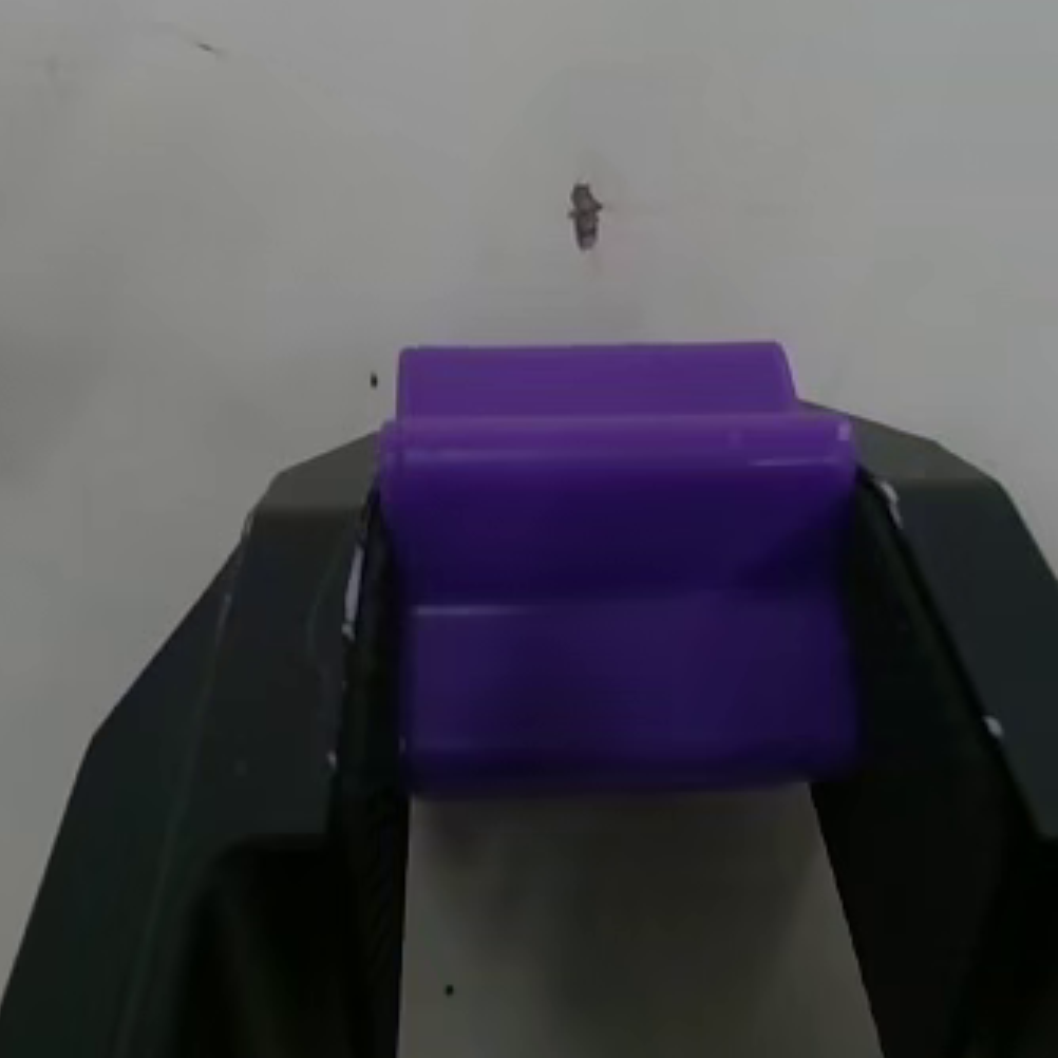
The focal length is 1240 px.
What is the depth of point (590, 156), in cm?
12.1
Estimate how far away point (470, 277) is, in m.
0.115
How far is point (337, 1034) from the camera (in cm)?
6.5
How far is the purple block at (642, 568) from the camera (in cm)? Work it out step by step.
Actual size ≈ 2.8 cm
Endpoints: (401, 572), (839, 565)
Size in the image = √((839 − 401)² + (572 − 565)²) = 438 px
Depth = focal length × actual size / size in the image = 1240 × 2.8 / 438 = 7.9 cm
